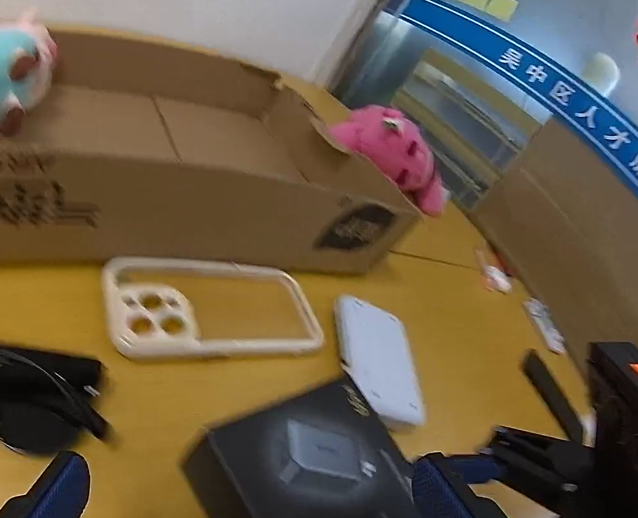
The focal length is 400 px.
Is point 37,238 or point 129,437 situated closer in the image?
point 129,437

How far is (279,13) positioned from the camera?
944 millimetres

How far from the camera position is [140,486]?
155 millimetres

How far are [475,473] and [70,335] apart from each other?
24.8 cm

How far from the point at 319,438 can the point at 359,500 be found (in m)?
0.04

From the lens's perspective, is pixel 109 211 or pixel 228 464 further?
pixel 109 211

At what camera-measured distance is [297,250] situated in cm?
33.5

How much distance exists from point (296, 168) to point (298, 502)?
41.9cm

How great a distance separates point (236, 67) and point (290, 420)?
512mm

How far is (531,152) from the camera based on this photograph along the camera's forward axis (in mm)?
772

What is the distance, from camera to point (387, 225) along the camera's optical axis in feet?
1.16

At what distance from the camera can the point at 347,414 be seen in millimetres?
199

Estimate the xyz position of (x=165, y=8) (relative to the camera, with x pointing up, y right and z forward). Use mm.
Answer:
(646, -333, 794)

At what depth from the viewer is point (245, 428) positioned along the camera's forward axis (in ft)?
0.53

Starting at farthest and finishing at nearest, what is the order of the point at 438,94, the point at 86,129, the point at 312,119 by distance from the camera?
the point at 438,94 → the point at 312,119 → the point at 86,129

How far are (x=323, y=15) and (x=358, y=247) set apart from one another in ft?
3.10

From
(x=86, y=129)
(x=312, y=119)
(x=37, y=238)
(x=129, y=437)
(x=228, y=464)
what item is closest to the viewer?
(x=228, y=464)

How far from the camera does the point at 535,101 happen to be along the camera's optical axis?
0.75 metres

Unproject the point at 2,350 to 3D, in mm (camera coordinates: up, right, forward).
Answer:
(-37, -149, 142)

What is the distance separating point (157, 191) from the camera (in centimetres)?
22.7

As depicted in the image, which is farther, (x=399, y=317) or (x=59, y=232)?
(x=399, y=317)

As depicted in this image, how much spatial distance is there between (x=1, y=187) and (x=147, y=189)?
3.51 inches

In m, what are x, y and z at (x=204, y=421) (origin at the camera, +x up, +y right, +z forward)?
(-0.091, -0.063, 0.204)
